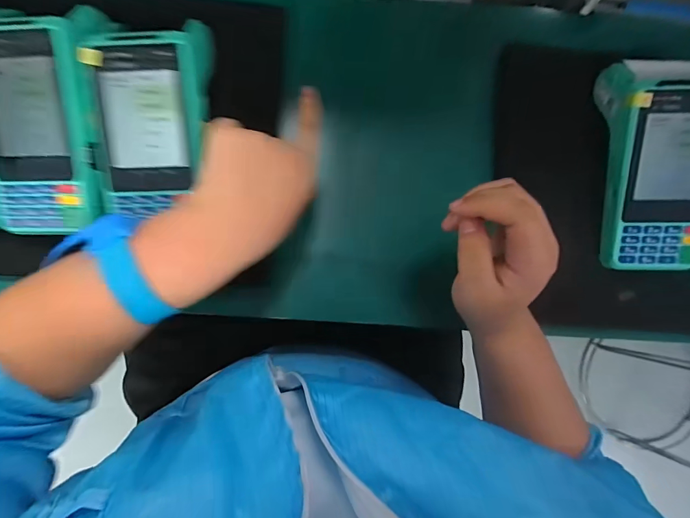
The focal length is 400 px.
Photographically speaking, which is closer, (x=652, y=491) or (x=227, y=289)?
(x=227, y=289)

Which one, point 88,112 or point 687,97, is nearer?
point 88,112

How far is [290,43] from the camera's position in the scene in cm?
46.4

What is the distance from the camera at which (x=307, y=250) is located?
0.345 meters

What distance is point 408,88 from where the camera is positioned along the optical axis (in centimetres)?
43.3

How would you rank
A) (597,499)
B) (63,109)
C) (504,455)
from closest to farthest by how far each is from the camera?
(597,499)
(504,455)
(63,109)

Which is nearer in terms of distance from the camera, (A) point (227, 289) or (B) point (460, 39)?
(A) point (227, 289)

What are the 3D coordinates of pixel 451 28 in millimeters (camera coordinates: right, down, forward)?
(104, -227, 397)

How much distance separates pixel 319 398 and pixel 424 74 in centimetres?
34.3

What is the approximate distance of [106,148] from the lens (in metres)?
0.292

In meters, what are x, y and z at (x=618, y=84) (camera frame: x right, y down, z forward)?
(0.224, -0.143, 0.334)

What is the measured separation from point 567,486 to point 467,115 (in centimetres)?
31.7

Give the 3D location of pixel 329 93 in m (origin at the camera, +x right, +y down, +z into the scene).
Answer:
(-0.019, -0.196, 0.472)

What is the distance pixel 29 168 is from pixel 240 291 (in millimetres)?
179

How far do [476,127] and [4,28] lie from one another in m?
0.385

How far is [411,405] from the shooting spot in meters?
0.271

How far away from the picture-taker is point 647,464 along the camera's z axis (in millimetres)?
1058

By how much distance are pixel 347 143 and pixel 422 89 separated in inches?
4.01

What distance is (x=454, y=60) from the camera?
400mm

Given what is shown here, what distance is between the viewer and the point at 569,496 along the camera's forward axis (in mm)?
220

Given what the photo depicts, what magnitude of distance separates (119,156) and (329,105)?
0.855 feet

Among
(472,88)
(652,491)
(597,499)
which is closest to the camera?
(597,499)

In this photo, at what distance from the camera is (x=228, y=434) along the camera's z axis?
0.235 metres
